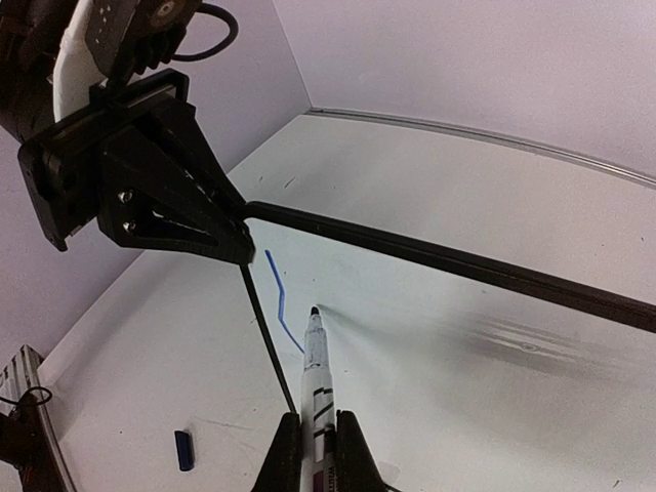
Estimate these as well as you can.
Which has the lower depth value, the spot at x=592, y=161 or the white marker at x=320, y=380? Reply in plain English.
That would be the white marker at x=320, y=380.
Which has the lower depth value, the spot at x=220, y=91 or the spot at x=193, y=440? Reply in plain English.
That would be the spot at x=193, y=440.
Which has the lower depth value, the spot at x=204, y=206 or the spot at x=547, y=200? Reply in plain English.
That would be the spot at x=204, y=206.
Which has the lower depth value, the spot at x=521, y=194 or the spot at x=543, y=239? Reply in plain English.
That would be the spot at x=543, y=239.
